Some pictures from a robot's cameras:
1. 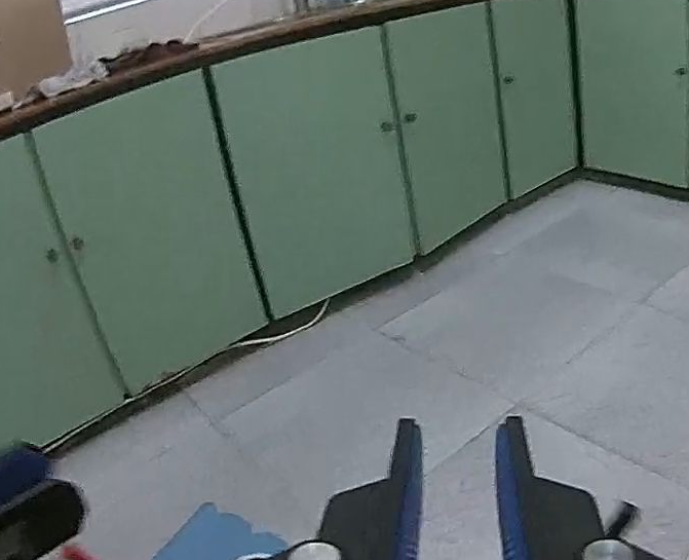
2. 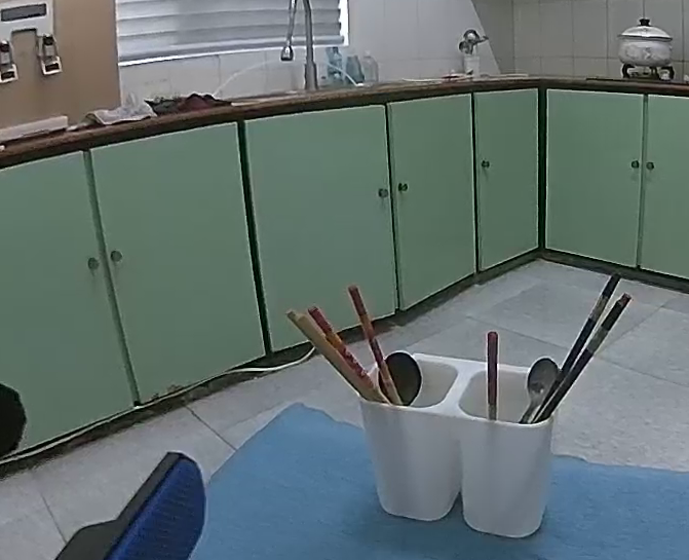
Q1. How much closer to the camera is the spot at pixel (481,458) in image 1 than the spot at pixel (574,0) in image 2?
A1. 1.56 m

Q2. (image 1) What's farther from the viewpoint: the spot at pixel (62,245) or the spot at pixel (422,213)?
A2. the spot at pixel (422,213)

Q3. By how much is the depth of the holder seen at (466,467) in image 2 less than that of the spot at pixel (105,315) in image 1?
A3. 0.94 m

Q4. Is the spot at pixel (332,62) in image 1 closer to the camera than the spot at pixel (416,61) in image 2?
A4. yes

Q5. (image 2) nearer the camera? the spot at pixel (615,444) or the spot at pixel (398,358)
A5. the spot at pixel (398,358)

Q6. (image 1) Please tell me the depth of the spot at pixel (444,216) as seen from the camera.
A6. roughly 1.91 m

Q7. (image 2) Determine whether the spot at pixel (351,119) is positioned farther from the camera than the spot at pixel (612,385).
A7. yes

